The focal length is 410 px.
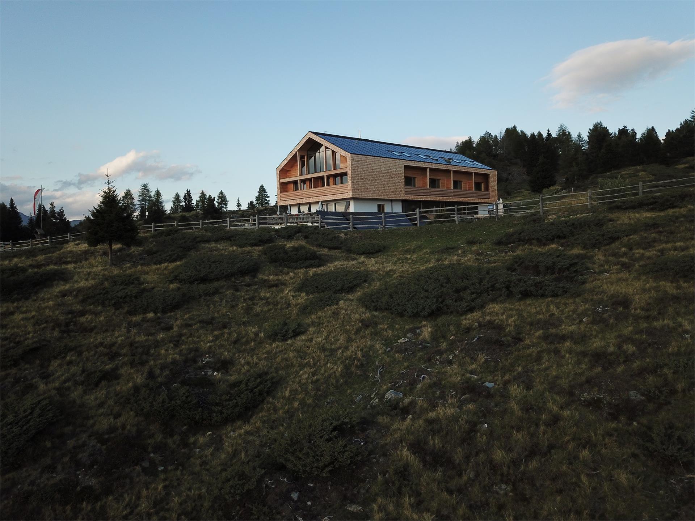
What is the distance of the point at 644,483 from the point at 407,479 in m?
3.66

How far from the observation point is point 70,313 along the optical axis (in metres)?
16.1

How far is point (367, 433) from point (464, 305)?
256 inches

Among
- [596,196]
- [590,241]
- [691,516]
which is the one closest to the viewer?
[691,516]

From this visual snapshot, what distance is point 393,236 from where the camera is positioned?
2881 cm

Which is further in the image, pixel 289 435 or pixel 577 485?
pixel 289 435

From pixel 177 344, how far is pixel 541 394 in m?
10.9

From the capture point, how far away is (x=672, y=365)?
27.1 feet

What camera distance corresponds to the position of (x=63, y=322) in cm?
1505

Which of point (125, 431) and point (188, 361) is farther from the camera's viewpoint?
point (188, 361)

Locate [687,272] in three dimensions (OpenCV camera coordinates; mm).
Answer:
(10115, 360, 12305)

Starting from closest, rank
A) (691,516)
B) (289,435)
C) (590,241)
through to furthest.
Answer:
(691,516), (289,435), (590,241)

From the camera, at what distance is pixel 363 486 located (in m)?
7.52

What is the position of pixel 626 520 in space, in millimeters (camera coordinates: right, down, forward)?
(3946, 3680, 5852)

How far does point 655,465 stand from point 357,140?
4317 centimetres

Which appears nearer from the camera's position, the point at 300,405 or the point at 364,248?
the point at 300,405

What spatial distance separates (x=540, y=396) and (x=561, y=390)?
0.46 meters

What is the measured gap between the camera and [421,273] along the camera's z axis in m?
17.9

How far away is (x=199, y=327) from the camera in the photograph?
1502cm

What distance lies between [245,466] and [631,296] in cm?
1113

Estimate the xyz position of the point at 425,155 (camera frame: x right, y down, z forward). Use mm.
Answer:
(9107, -12177, 48125)

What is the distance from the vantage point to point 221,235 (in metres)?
30.8

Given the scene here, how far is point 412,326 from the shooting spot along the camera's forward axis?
1370 cm
